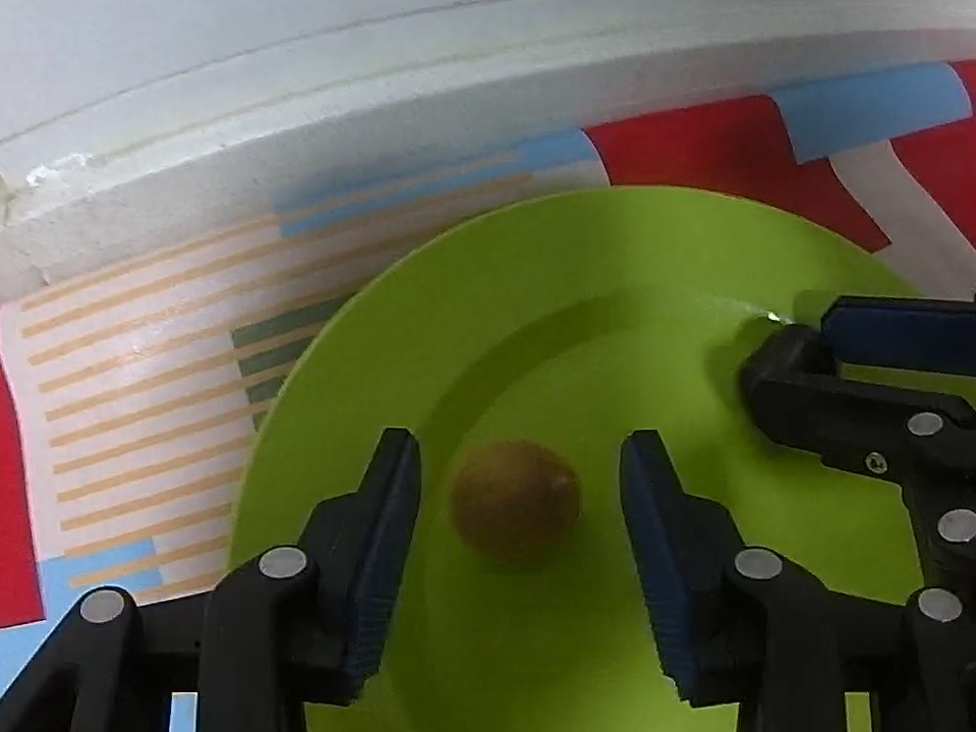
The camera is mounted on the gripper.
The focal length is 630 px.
How much is the width of the brownish-green round fruit, in mm?
28 mm
What's the z-distance of the brownish-green round fruit from the camera, in mm?
123 mm
